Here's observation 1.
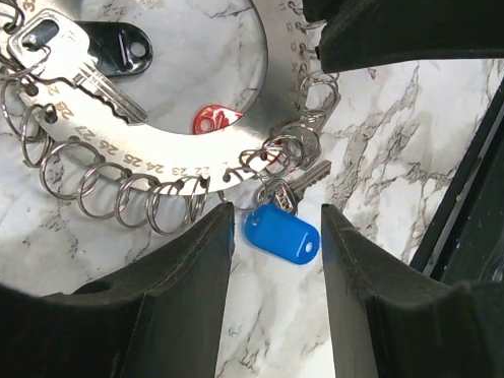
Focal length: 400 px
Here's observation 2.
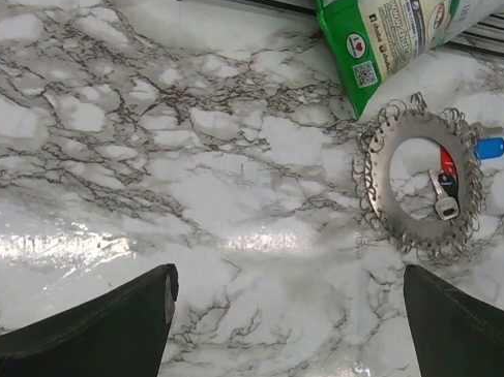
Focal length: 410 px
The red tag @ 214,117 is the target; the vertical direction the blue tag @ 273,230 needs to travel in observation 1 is up.
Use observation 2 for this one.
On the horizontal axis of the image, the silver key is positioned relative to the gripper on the right.
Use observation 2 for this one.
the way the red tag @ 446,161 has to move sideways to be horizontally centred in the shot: left.
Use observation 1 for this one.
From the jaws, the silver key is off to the left as seen in the photo.
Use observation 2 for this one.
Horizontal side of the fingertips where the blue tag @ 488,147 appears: right
